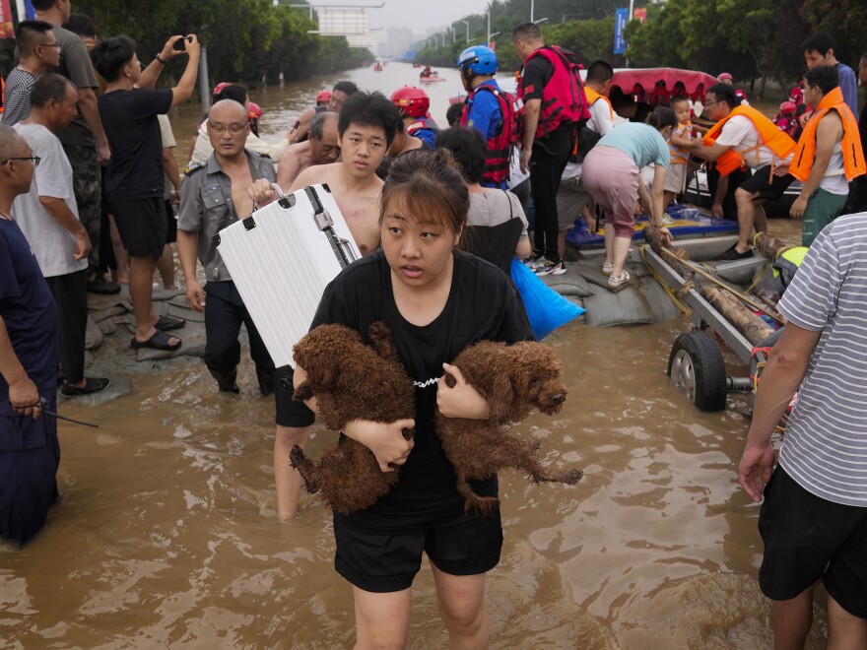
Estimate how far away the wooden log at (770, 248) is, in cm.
660.9
